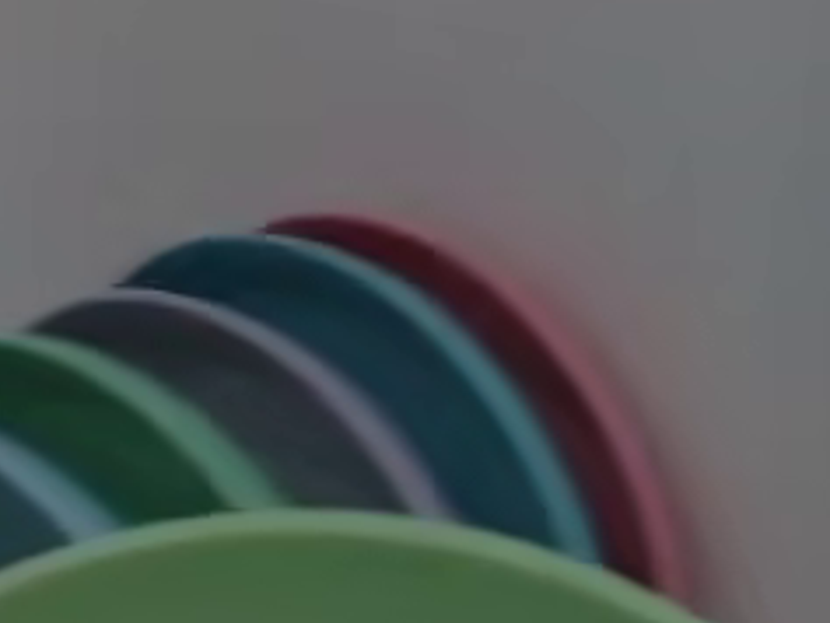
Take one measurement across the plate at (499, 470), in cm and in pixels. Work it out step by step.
Actual span ≈ 10.4 cm
Edges: (201, 238), (580, 502)
Apparent span = sqrt((580 - 201)^2 + (502 - 238)^2) = 462 px
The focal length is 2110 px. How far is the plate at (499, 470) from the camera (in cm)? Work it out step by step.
Distance from the camera = focal length * actual span / apparent span = 2110 * 10.4 / 462 = 47.5 cm
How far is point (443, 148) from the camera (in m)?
0.502
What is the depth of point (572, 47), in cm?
47.6
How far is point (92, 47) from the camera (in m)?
0.544
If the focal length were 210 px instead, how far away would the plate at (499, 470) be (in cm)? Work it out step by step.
Distance from the camera = focal length * actual span / apparent span = 210 * 10.4 / 462 = 4.7 cm
